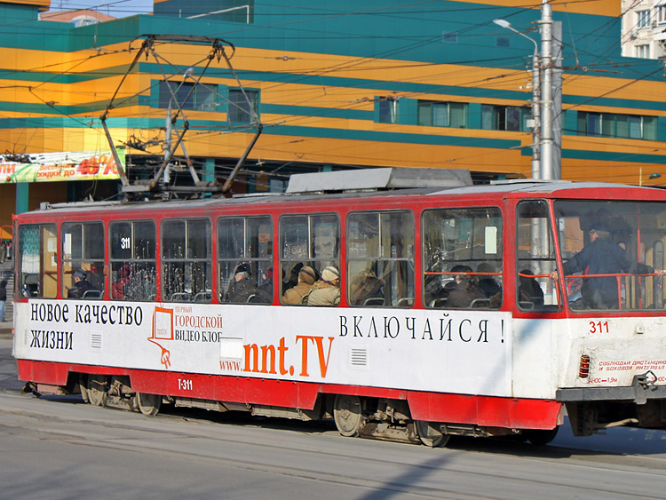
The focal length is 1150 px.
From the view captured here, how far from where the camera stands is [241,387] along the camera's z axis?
47.7 ft

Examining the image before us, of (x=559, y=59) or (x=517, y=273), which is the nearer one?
(x=517, y=273)

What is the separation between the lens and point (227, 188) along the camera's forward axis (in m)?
16.5

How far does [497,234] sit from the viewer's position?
1173 centimetres

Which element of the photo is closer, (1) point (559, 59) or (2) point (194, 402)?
(2) point (194, 402)

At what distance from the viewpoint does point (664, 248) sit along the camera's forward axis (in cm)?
1204

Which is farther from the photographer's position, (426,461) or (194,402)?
(194,402)

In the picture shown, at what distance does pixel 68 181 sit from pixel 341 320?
5231 cm

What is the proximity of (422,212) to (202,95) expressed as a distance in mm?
46807

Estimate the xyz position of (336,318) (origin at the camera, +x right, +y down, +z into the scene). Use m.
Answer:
(0.04, 0.79, 13.30)

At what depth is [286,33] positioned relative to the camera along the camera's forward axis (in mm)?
58658

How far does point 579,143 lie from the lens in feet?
214

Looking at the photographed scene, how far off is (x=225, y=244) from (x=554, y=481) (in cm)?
593

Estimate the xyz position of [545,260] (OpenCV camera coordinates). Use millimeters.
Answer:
(2128, 107, 11478)

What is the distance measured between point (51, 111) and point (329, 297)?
177 ft

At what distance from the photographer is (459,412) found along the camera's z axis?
39.8 ft

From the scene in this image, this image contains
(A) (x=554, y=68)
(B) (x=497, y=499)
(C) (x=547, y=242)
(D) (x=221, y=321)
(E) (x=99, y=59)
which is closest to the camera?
(B) (x=497, y=499)

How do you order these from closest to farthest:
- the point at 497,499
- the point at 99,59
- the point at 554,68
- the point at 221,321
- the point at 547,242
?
the point at 497,499 < the point at 547,242 < the point at 221,321 < the point at 554,68 < the point at 99,59

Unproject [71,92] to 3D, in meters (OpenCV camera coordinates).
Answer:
(-14.71, -8.85, 65.14)

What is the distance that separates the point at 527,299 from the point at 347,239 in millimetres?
2485

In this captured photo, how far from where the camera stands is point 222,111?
57933 millimetres

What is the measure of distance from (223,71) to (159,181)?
1514 inches

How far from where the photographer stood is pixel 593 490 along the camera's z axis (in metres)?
9.72
